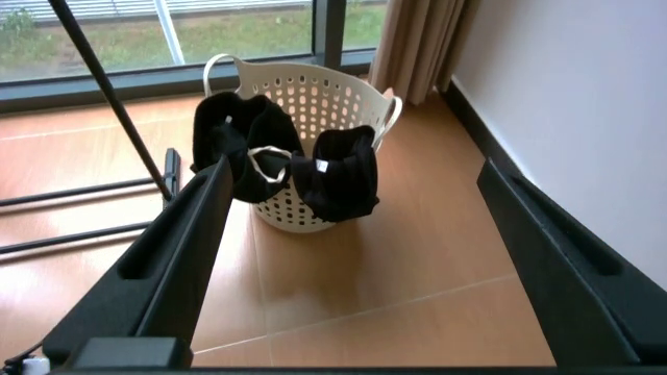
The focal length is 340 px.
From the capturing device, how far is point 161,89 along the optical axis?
1223 mm

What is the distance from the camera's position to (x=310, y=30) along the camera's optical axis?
130.6cm

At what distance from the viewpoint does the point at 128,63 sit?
1217mm

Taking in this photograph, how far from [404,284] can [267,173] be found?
0.448 m

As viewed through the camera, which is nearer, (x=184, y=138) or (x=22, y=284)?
(x=22, y=284)

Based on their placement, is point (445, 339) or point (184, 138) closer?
point (445, 339)

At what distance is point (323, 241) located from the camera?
92.0 centimetres

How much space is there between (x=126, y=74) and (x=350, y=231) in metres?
0.989

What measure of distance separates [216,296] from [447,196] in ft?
2.350

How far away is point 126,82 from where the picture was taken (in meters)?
1.189

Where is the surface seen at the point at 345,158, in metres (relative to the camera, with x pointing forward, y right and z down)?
(0.675, 0.027, -0.055)

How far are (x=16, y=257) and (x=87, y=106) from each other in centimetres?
58.7

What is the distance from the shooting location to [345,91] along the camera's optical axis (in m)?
0.953

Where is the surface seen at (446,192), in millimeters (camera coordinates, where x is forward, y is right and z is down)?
(1056, 358, 18)

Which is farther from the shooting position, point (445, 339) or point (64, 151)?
point (64, 151)

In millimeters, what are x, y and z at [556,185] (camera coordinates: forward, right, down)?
(951, 635, -1)

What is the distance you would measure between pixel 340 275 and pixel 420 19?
82.1 centimetres

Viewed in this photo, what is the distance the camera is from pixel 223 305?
79.6cm

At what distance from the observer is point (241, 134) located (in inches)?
28.41

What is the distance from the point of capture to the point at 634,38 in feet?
2.286

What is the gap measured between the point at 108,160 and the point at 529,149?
1304 mm
